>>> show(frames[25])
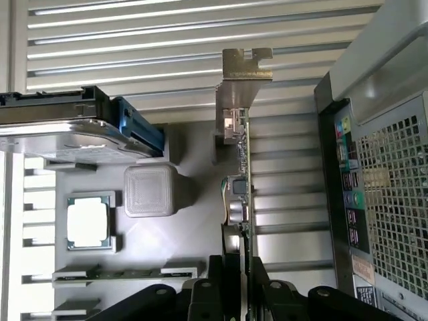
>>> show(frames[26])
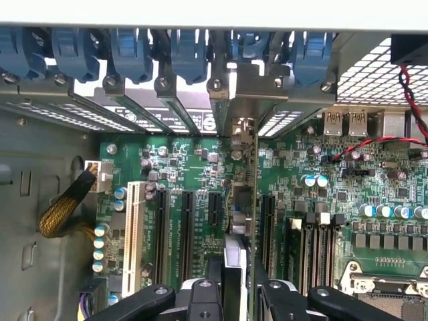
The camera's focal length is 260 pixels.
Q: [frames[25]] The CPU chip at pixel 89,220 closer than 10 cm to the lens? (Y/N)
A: N
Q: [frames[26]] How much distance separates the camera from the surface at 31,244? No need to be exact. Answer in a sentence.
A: Judging by eye, the surface at 31,244 is 15 cm from the camera.
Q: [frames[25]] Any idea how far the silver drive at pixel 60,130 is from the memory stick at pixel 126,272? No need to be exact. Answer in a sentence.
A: As the crow flies, the silver drive at pixel 60,130 to the memory stick at pixel 126,272 is 18 cm.
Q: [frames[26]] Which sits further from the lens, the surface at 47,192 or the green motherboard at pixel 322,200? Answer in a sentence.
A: As for the green motherboard at pixel 322,200 and the surface at 47,192, the farther away is the green motherboard at pixel 322,200.
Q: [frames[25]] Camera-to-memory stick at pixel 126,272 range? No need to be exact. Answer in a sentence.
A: Judging by eye, the memory stick at pixel 126,272 is 27 cm from the camera.
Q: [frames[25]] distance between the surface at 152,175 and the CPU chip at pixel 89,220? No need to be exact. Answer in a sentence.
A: The distance separating the surface at 152,175 and the CPU chip at pixel 89,220 is roughly 17 cm.
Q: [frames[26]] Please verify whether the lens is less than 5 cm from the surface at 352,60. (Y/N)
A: N
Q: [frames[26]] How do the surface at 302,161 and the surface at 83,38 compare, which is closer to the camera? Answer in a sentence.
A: Checking the surface at 302,161 against the surface at 83,38, the one with less depth is the surface at 83,38.
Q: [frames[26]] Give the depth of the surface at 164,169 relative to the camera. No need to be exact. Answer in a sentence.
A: The z-distance from the camera to the surface at 164,169 is 21 cm.
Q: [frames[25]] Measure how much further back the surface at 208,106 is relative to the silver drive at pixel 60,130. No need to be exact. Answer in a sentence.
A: The additional distance from the camera to the surface at 208,106, beyond the silver drive at pixel 60,130, is 15 cm.
